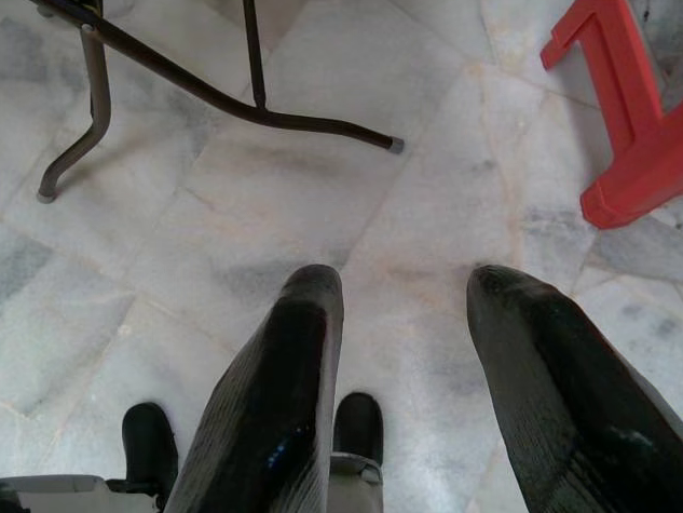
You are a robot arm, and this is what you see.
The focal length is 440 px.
- Does the photo show a pale floor?
- Yep
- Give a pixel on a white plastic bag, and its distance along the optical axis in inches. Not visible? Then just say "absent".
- absent
- Measure how far the surface at (493, 213) and the surface at (609, 218) are from each other.
- 6.6in
